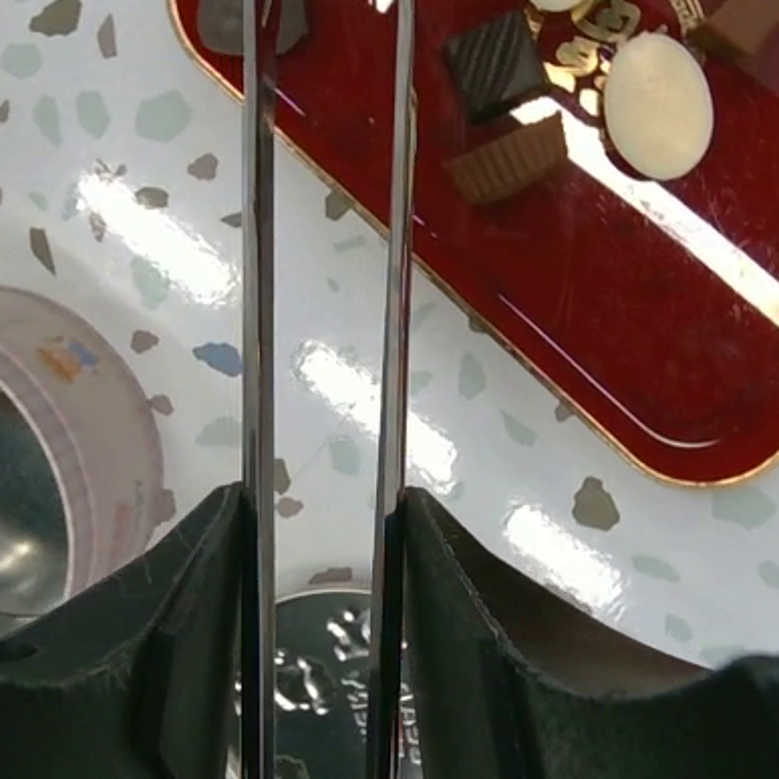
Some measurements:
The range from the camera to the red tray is 24.5 cm.
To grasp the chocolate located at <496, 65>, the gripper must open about 2.4 cm.
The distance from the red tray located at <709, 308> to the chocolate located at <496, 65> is 9.9 cm.
